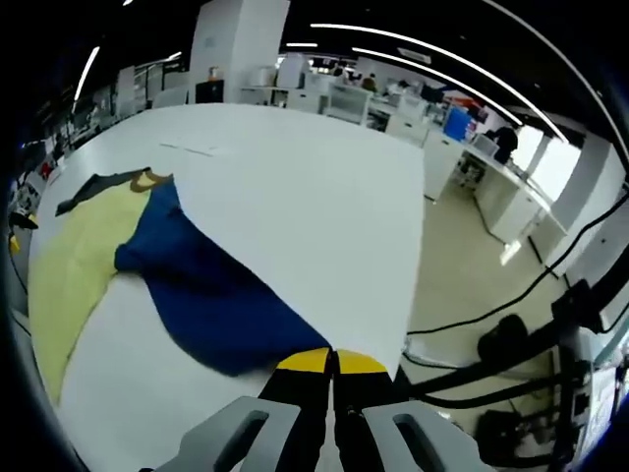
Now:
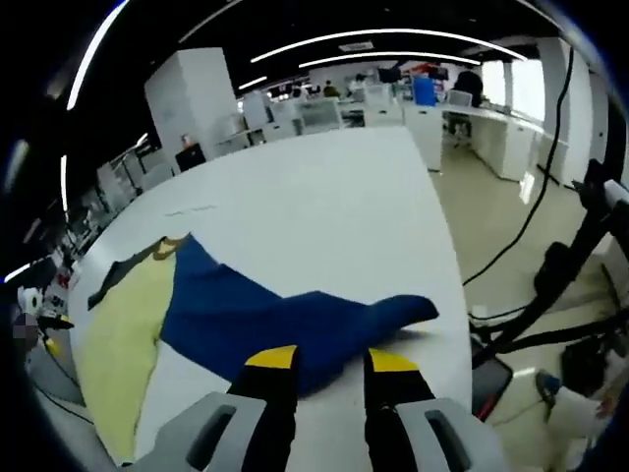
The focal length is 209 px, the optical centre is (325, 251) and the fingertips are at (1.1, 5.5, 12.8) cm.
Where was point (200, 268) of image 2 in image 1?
[167, 216]
